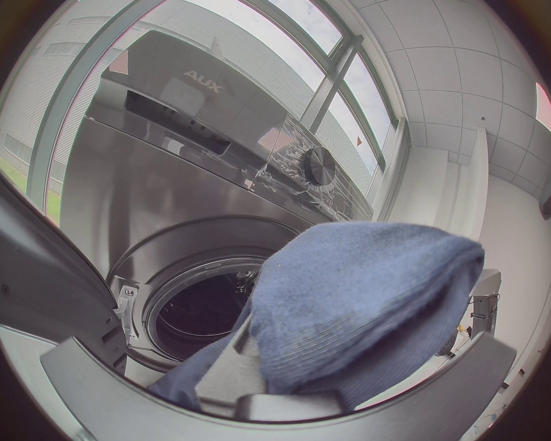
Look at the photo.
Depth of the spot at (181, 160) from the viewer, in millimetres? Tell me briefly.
The range from the camera to the spot at (181, 160) is 128 millimetres.
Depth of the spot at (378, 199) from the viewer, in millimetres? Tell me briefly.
The range from the camera to the spot at (378, 199) is 1717 millimetres.
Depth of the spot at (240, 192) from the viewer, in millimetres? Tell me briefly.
The range from the camera to the spot at (240, 192) is 171 millimetres.
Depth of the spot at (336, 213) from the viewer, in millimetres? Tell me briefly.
The range from the camera to the spot at (336, 213) is 266 millimetres.
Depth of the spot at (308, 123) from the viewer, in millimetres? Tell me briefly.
The range from the camera to the spot at (308, 123) is 934 millimetres.
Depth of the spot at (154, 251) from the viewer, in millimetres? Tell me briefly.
The range from the camera to the spot at (154, 251) is 145 millimetres.
